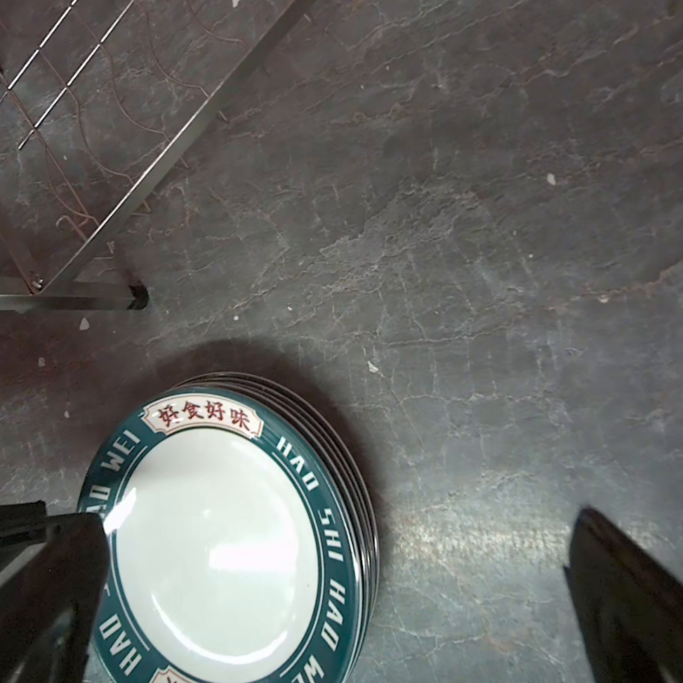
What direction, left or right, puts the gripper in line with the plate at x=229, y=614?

left

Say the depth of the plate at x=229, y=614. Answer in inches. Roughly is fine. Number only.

11

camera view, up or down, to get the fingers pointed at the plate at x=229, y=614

down

